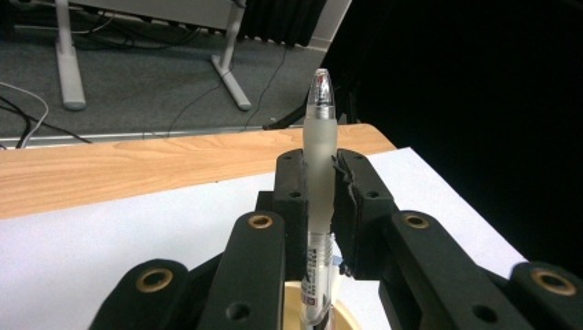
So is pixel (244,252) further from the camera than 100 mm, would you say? No.
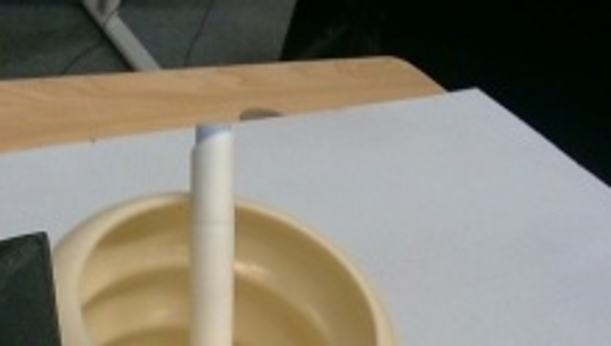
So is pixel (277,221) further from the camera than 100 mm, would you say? Yes.
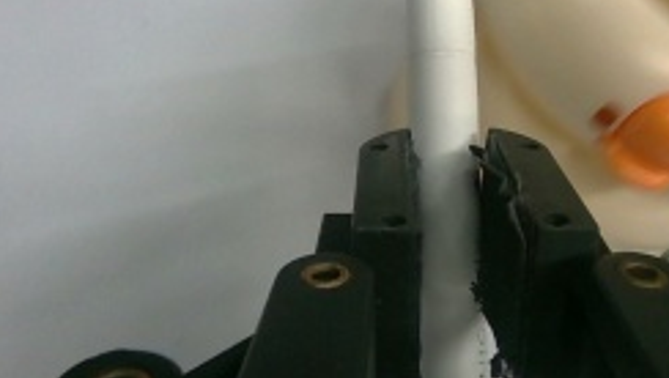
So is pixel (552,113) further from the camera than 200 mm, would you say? No.
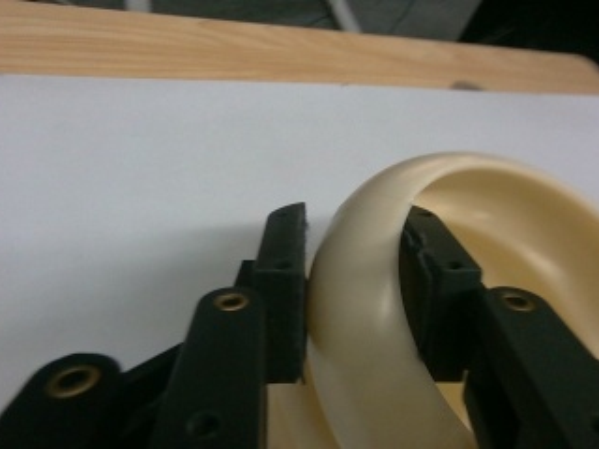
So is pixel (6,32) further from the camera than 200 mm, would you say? Yes.
